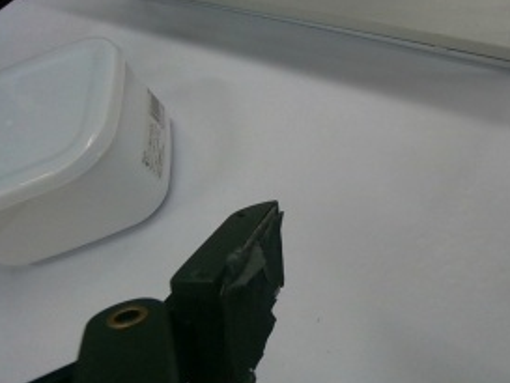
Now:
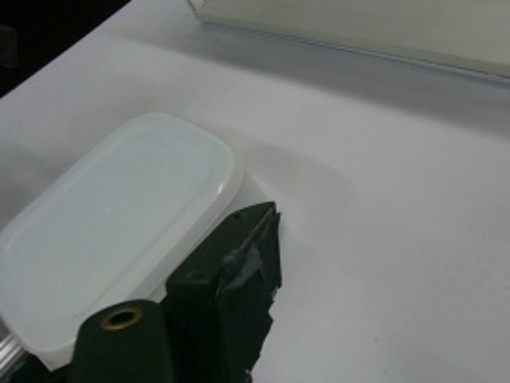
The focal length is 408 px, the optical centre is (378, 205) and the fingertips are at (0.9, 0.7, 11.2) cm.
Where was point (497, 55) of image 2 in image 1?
[442, 26]
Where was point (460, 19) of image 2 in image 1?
out of view
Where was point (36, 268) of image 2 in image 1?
out of view
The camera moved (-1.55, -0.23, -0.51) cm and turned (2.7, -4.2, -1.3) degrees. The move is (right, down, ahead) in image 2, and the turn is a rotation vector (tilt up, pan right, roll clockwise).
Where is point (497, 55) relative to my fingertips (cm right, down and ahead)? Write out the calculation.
In image 1: (442, 26)
Lens distortion: small
With the camera's turn undone = (442, 26) rotated by (-2.7, 4.2, 1.3) degrees = (475, 48)
Parallax in x = 475 - 497 = -22 px
Pixels from centre = 475 - 378 = 97 px
Depth = (focal length * move right - pixels from centre * move ahead) / parallax = (408 * (-1.55) - 97 * (-0.51)) / (-22) = (-632.4 - (-49.47)) / (-22) = -582.93 / (-22) = 26.5 cm
Right of the camera = (x - centre x) * depth / focal length = (497 - 378) * 26.5 / 408 = 7.7 cm
Down from the camera = (y - centre y) * depth / focal length = (55 - 205) * 26.5 / 408 = -9.7 cm
From the fingertips = (right, down, depth) - fingertips = (7.7, -9.7, 26.5) - (0.9, 0.7, 11.2) = (6.8, -10.4, 15.3) cm
Between the fingers? no
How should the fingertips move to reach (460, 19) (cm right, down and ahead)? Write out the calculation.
In image 1: out of view, so can't triangulate
Depth by eye: about 29.7 cm
Right of the camera = (x - centre x) * depth / focal length = (460 - 378) * 29.7 / 408 = 6.0 cm
Down from the camera = (y - centre y) * depth / focal length = (19 - 205) * 29.7 / 408 = -13.5 cm
From the fingertips = (right, down, depth) - fingertips = (6.0, -13.5, 29.7) - (0.9, 0.7, 11.2) = (5.1, -14.2, 18.5) cm
Between the fingers? no
